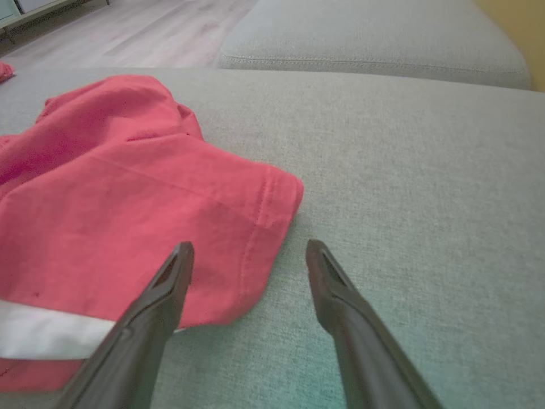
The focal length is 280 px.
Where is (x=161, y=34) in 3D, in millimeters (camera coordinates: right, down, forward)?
(-679, -1037, 1712)

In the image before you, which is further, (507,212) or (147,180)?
(507,212)

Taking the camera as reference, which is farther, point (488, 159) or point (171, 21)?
point (171, 21)

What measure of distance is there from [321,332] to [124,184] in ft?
0.388

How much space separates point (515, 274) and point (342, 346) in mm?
139

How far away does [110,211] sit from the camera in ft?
0.409

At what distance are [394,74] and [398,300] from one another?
1.441 feet

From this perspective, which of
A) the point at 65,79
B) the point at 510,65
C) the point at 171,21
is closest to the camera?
the point at 65,79

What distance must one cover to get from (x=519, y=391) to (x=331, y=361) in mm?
82

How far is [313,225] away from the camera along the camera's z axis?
0.567 feet

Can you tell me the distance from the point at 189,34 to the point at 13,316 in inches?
76.85

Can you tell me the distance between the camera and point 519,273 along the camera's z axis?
15.6 centimetres

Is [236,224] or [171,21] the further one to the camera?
[171,21]

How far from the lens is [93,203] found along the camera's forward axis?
0.406 feet

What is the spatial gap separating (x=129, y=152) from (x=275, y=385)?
12.8 centimetres

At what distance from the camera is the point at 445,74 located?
18.54 inches

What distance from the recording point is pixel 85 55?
151.6cm

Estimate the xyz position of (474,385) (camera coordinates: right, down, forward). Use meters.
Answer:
(0.089, 0.079, 0.121)

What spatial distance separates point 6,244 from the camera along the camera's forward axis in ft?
0.356

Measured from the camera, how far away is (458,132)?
0.245m

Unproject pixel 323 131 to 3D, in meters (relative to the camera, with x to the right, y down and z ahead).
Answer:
(0.041, -0.059, 0.239)

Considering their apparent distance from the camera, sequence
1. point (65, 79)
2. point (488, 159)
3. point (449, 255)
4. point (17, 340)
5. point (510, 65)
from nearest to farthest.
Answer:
point (17, 340) → point (449, 255) → point (488, 159) → point (65, 79) → point (510, 65)

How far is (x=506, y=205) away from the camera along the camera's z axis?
189 mm
